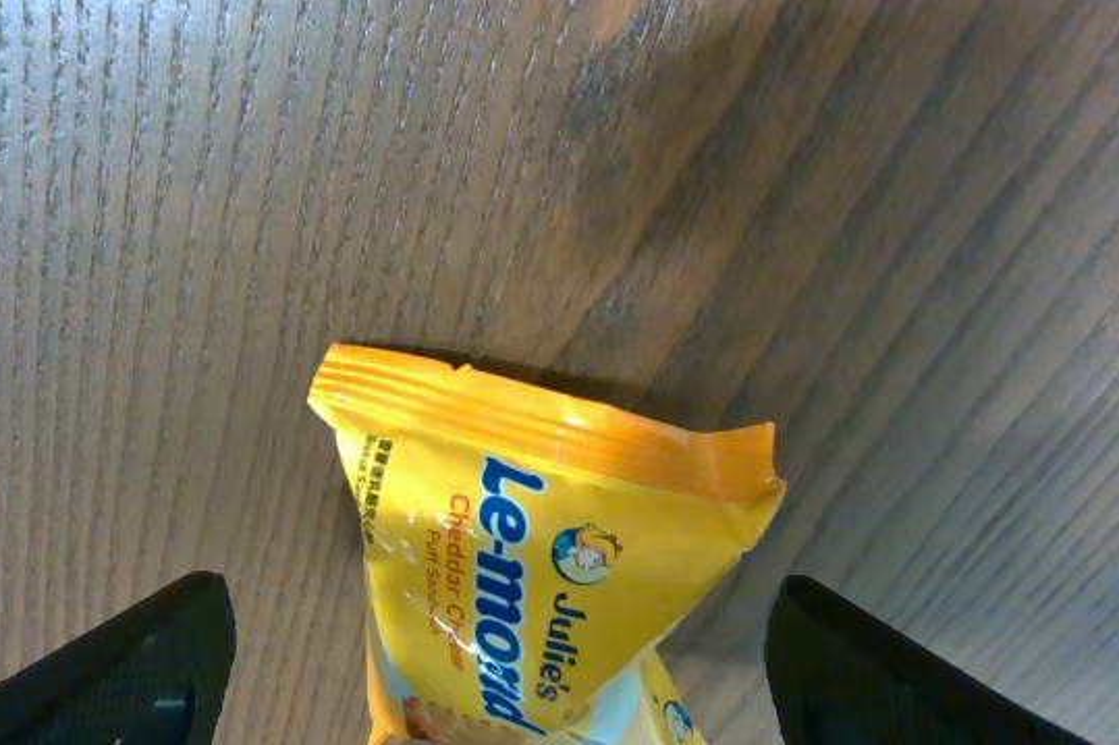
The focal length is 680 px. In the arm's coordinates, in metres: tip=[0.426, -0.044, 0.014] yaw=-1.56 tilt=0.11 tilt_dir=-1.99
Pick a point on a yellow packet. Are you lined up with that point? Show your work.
Yellow packet: at (561, 515)
Spot straight below the gripper: (488, 610)
Error right in the picture ≈ 0.009 m
Error up in the picture ≈ 0.017 m
Picture right, in the arm's axes = (cos(yaw), sin(yaw)) = (cos(-1.56), sin(-1.56)) = (0.011, -1.000)
Picture up, in the arm's axes = (-sin(yaw), cos(yaw)) = (1.000, 0.011)
Move = error right × picture right + error up × picture up = 0.009 × (0.011, -1.000) + 0.017 × (1.000, 0.011) = (0.017, -0.009) m
Goal = tip + move = (0.426, -0.044) + (0.017, -0.009) = (0.443, -0.053) m
Distance to move = √(0.017² + (-0.009)²) = 0.019 m
Lined up (within 0.02 m)? 0.019 < 0.02, so yes
